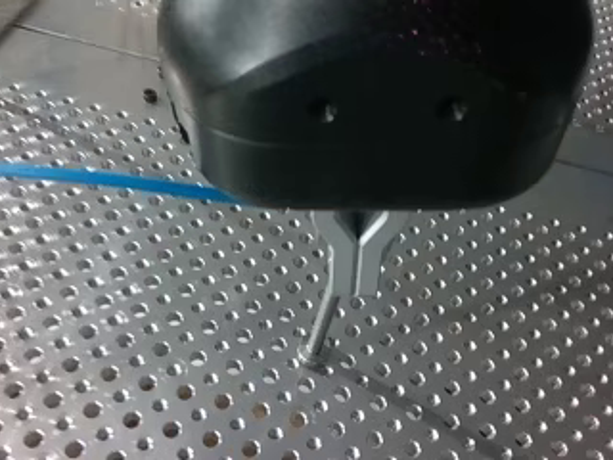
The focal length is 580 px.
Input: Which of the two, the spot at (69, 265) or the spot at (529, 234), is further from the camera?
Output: spot at (529, 234)
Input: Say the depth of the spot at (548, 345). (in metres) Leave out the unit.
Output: 0.351
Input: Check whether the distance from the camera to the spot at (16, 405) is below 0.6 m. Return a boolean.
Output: True
